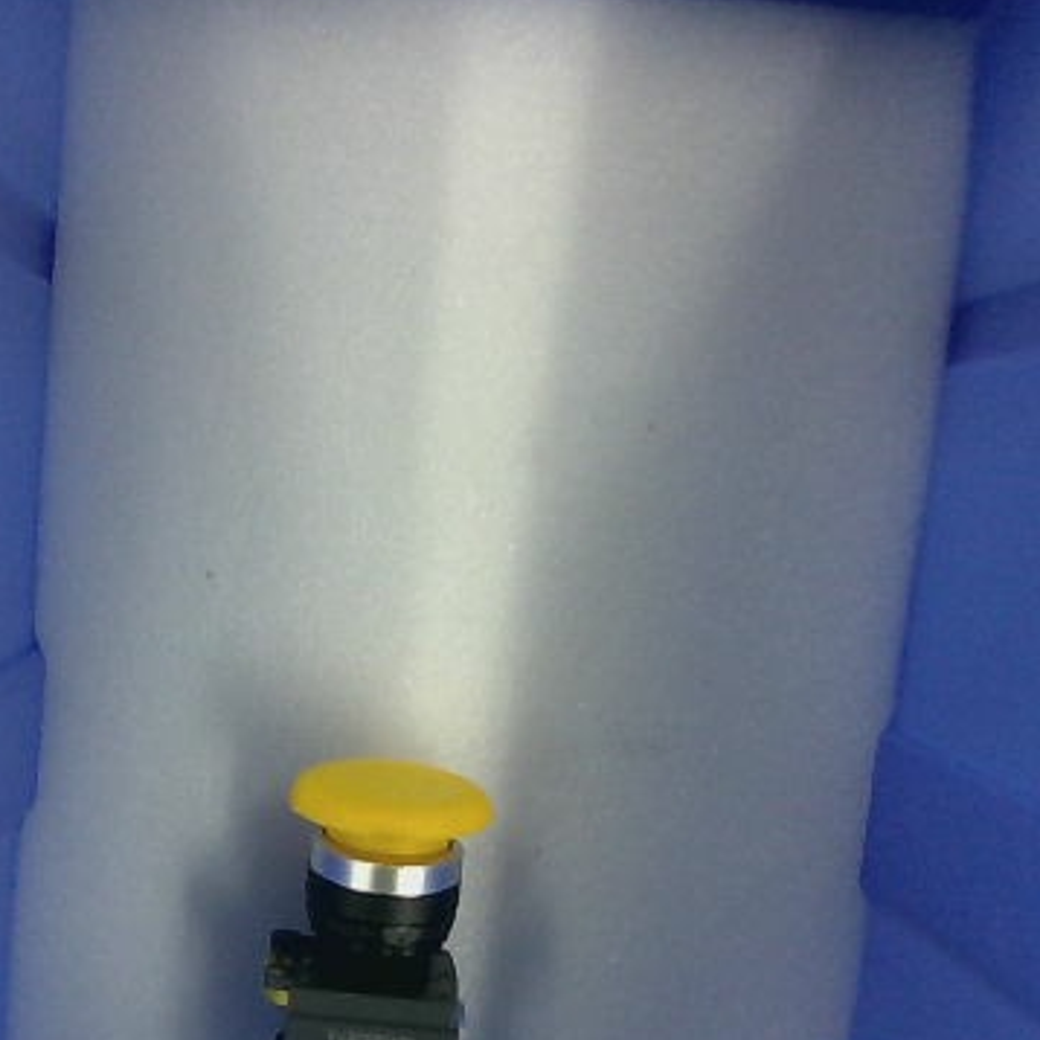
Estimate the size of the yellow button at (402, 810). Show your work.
True size ≈ 3.8 cm
Edge pixels: (294, 810), (492, 810)
Size in pixels = 492 − 294 = 198 px
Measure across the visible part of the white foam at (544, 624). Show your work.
True size ≈ 17.1 cm
Edge pixels: (41, 591), (896, 648)
Size in pixels = √((896 − 41)² + (648 − 591)²) = 857 px
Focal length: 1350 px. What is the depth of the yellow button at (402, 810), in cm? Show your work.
Distance = focal length × true size ÷ size in pixels = 1350 × 3.8 ÷ 198 = 25.9 cm
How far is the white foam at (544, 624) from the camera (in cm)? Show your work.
Distance = focal length × true size ÷ size in pixels = 1350 × 17.1 ÷ 857 = 26.9 cm
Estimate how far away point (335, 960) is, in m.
0.252
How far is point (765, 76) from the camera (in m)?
0.256
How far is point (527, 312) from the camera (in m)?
0.263
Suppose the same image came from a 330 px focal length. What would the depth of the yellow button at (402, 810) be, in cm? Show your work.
Distance = focal length × true size ÷ size in pixels = 330 × 3.8 ÷ 198 = 6.3 cm
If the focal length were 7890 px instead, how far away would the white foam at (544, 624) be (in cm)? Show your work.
Distance = focal length × true size ÷ size in pixels = 7890 × 17.1 ÷ 857 = 157.4 cm
